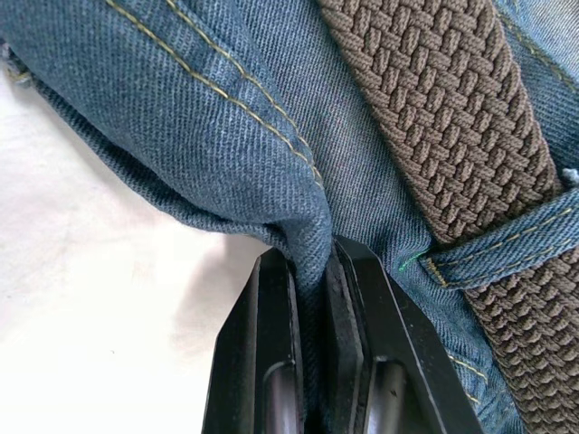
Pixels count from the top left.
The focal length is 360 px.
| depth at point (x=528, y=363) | 10 centimeters. |
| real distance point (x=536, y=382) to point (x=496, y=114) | 8 centimeters. |
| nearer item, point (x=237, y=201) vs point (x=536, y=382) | Point (x=237, y=201). |
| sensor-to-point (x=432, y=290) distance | 10 centimeters. |
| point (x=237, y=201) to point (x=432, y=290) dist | 6 centimeters. |
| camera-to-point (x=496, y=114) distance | 8 centimeters. |
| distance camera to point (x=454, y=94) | 8 centimeters. |
